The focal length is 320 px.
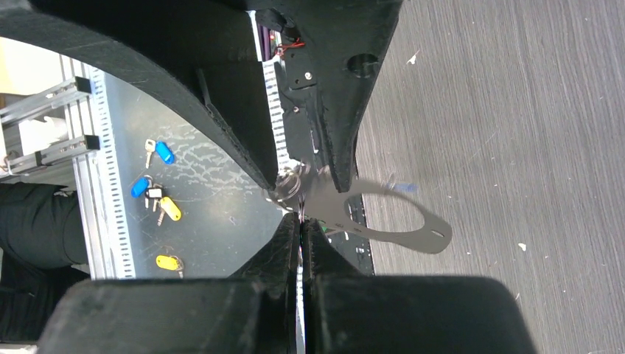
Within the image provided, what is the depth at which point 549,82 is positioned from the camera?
380mm

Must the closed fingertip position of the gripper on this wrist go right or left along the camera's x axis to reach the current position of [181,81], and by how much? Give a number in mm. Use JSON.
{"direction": "left", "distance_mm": 33}

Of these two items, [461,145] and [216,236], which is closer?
[461,145]

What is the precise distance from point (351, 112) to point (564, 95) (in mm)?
408

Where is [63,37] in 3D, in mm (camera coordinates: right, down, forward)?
(-52, -30, 67)

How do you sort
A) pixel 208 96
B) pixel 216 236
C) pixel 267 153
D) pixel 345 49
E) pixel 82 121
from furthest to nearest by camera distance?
1. pixel 82 121
2. pixel 216 236
3. pixel 267 153
4. pixel 208 96
5. pixel 345 49

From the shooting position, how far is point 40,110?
66.5 centimetres

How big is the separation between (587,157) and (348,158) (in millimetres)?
397

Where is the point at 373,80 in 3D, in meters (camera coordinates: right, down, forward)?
(0.018, -0.028, 0.088)

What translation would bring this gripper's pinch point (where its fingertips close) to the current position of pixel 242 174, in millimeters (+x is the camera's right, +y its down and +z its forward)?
(-105, -29, 377)

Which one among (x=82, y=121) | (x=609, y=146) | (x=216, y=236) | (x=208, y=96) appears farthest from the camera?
(x=82, y=121)

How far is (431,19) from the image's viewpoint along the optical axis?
1.379 feet

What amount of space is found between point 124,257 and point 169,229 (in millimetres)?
131

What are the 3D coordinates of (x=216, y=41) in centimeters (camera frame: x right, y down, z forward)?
(-3.1, -4.7, 10.6)

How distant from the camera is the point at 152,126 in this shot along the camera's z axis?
58.5cm

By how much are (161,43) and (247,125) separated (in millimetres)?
50

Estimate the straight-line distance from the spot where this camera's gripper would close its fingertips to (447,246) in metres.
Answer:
0.345

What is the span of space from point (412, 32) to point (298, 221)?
0.397 meters

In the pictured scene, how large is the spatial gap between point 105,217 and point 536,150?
742 millimetres

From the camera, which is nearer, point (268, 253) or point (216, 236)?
point (268, 253)

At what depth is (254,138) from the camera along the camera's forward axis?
0.134m

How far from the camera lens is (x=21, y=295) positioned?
0.741 m

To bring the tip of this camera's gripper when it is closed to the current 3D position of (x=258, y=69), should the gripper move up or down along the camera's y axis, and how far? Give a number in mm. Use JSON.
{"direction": "up", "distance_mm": 67}

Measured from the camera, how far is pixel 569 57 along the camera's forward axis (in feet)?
1.221

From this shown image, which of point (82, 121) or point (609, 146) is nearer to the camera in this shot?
point (609, 146)

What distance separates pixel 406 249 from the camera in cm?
44.6

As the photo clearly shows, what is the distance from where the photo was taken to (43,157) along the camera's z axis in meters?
0.657
